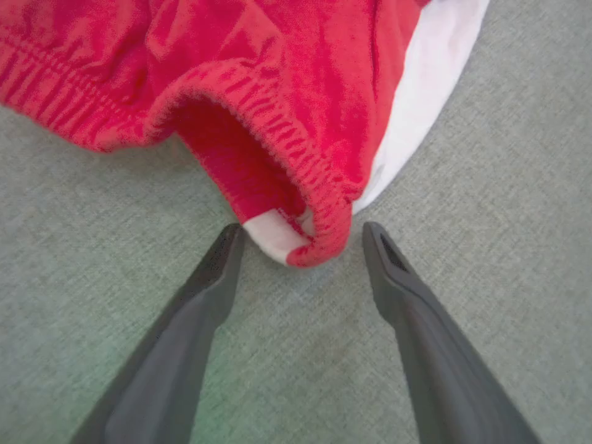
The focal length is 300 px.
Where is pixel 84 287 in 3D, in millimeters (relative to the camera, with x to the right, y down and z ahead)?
(-66, 20, 93)

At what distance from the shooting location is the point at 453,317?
10.6 cm

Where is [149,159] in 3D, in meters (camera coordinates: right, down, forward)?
(-0.051, -0.022, 0.103)

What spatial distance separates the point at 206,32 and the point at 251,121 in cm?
3.4

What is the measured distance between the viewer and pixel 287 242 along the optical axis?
90 mm

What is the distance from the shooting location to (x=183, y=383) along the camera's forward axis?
0.062m

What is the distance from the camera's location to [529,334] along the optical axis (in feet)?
0.361

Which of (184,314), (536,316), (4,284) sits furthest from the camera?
(536,316)

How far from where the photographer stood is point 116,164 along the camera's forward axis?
102mm

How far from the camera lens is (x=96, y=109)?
8.5cm

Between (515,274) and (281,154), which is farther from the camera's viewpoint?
(515,274)

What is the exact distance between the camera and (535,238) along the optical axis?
11.7 cm

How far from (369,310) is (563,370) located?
0.265 feet

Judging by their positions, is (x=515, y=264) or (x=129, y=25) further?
(x=515, y=264)

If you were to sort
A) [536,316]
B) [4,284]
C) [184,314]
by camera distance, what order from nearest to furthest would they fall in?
1. [184,314]
2. [4,284]
3. [536,316]

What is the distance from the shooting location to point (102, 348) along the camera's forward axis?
90 mm

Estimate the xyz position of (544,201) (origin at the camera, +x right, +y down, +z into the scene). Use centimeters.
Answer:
(10.1, -0.8, 12.0)

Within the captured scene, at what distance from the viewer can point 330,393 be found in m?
0.096

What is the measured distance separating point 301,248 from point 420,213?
2.00 inches

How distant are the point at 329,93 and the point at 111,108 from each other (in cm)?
6.6

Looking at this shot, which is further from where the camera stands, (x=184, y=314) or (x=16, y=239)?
(x=16, y=239)

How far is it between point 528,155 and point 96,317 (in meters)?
0.171

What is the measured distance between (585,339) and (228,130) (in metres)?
0.154
